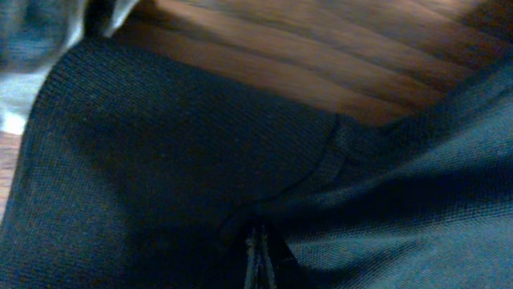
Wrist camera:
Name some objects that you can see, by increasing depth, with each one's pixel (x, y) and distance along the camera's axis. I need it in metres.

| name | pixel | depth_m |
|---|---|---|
| blue and white cloth | [34, 34] | 0.071 |
| black fabric shirt | [136, 168] | 0.084 |

